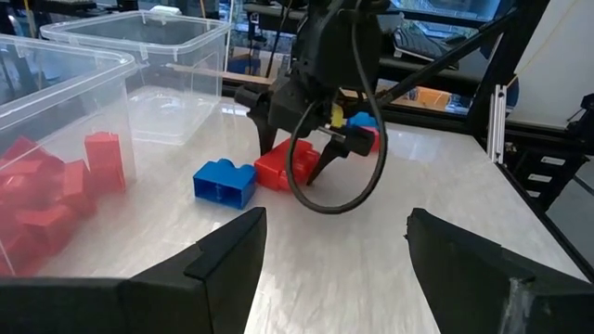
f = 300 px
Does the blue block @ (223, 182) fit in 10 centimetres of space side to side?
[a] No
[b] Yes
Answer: [b] Yes
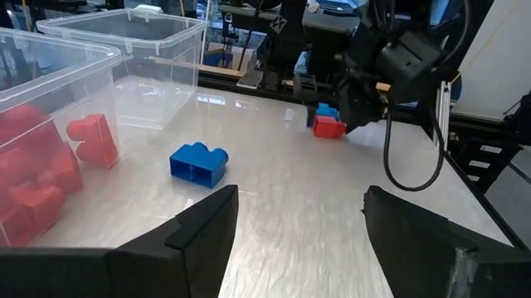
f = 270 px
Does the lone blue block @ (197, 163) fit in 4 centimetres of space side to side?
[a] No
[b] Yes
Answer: [a] No
